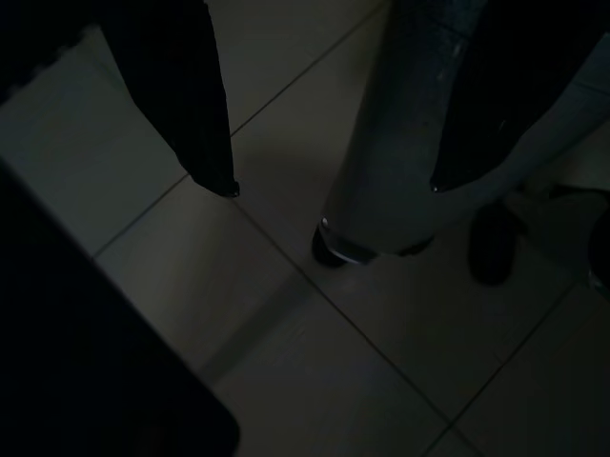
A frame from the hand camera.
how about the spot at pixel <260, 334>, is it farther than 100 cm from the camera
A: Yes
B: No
B
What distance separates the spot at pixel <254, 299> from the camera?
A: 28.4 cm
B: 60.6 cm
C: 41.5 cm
B
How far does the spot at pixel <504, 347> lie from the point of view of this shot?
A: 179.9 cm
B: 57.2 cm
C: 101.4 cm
B
